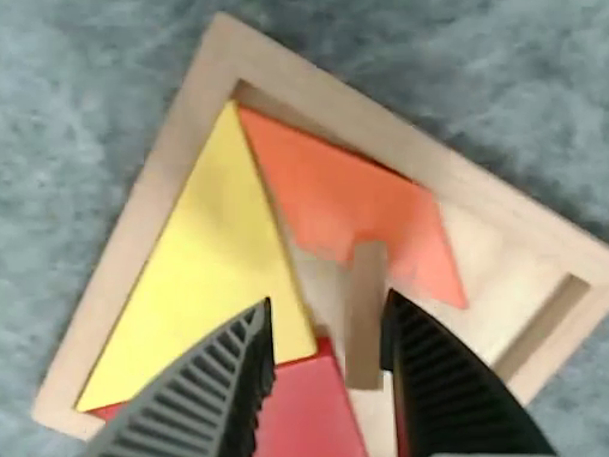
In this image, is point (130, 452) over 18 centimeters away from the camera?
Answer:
no
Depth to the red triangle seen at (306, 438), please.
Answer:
15.9 centimeters
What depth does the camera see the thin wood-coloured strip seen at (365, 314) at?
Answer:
13.1 centimeters
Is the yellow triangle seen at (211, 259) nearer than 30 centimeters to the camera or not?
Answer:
yes
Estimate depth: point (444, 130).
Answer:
11.0 centimeters
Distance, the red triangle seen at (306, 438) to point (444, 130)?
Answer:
9.8 centimeters
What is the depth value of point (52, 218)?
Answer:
14.5 centimeters
